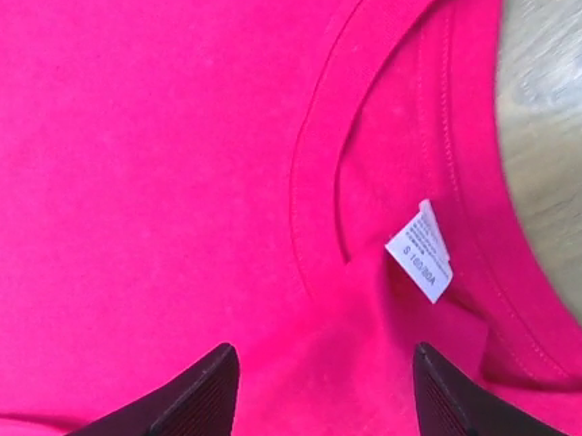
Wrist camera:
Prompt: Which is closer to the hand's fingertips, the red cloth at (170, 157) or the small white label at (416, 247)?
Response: The nearer one: the small white label.

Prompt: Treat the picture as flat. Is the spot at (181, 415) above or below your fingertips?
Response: The spot at (181, 415) appears below the fingertips in the picture.

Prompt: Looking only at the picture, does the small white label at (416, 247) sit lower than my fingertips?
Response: No.

